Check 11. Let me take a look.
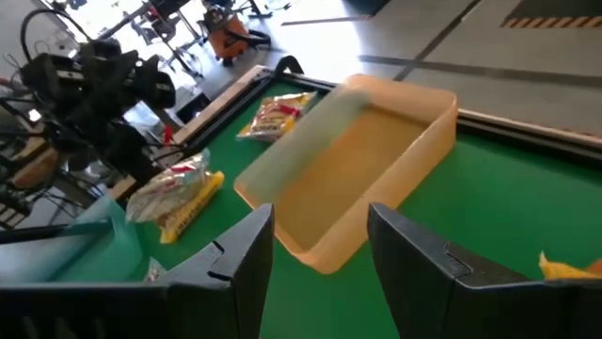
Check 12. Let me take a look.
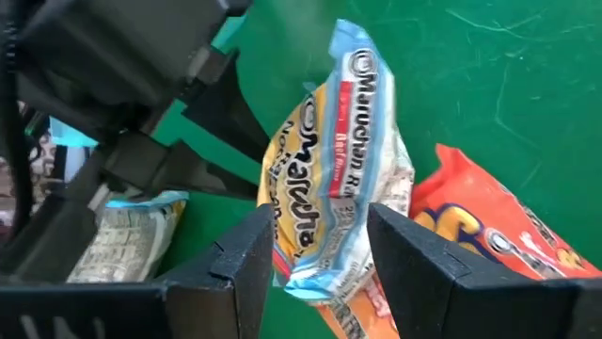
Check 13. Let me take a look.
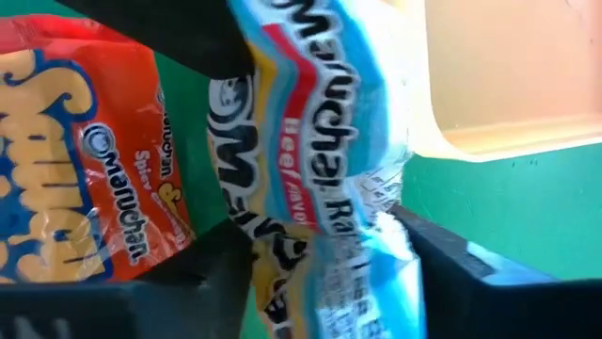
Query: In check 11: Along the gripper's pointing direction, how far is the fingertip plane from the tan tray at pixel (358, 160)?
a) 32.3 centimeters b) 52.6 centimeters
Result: a) 32.3 centimeters
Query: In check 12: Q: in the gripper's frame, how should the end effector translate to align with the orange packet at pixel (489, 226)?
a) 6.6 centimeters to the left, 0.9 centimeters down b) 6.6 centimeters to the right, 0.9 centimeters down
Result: b) 6.6 centimeters to the right, 0.9 centimeters down
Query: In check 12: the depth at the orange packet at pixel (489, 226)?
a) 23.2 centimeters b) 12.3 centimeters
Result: b) 12.3 centimeters
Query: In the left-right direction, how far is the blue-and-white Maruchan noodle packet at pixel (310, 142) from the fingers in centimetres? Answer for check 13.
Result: 0.8 centimeters to the left
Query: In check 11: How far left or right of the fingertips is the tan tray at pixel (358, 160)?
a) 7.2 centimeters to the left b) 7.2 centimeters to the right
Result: b) 7.2 centimeters to the right
